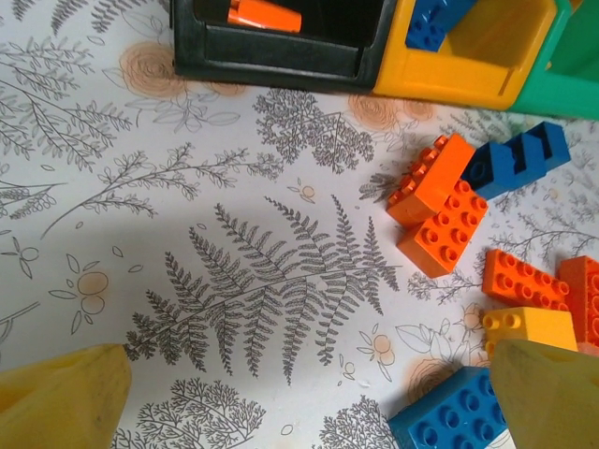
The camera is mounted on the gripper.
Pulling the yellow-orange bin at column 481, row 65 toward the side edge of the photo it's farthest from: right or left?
Left.
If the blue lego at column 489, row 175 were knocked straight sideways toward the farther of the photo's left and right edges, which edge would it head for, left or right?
Left.
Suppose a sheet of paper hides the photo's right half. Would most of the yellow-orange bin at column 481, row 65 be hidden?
Yes.
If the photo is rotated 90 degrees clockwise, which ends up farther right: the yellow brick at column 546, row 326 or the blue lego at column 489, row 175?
The blue lego.
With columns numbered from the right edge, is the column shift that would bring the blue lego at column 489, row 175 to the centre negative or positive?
Positive.
